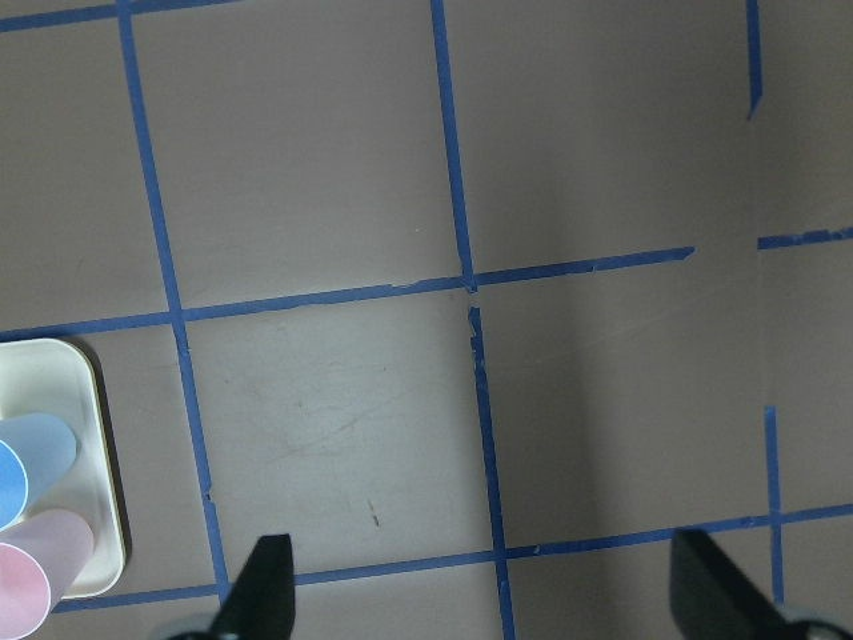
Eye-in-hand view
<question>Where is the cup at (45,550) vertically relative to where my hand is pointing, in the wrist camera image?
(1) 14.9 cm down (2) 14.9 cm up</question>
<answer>1</answer>
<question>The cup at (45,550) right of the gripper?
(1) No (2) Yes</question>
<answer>1</answer>
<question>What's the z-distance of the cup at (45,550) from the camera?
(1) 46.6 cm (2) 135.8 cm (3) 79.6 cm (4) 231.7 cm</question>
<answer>1</answer>
